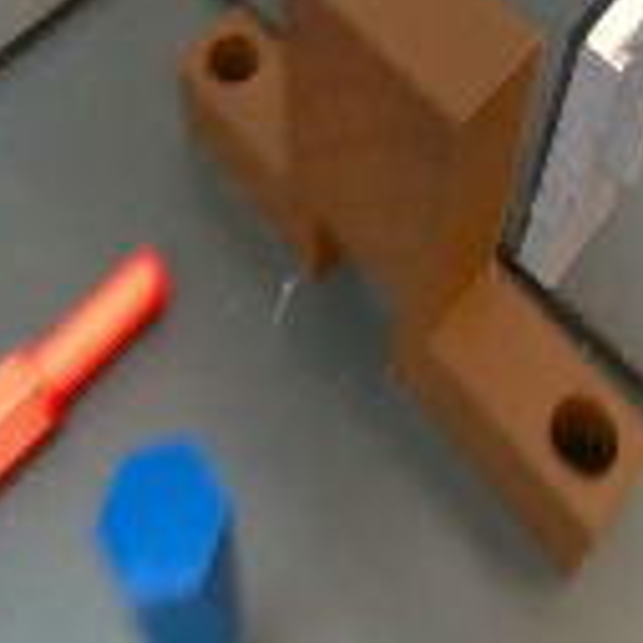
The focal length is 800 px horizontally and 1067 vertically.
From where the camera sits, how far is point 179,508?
136 mm

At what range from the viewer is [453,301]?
0.232 metres

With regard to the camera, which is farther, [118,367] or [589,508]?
[118,367]

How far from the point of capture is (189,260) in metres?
0.277

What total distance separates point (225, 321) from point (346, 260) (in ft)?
0.148

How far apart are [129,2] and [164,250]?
100 mm

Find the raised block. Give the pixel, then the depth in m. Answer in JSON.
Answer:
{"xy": [397, 124], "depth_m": 0.189}

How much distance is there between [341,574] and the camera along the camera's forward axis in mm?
235

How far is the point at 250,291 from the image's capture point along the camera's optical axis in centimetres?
27.3

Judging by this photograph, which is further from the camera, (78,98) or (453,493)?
(78,98)

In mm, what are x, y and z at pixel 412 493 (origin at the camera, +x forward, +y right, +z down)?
(245, 28, 38)

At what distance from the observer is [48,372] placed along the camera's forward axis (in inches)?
9.47

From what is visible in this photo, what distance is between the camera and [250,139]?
260 mm

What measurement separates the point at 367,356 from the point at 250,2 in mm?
127

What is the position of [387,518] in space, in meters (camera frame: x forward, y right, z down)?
(0.242, 0.020, 0.043)

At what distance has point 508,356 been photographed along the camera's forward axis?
22.8 cm

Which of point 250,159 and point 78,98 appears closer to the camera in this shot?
point 250,159

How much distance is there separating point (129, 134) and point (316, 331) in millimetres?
97
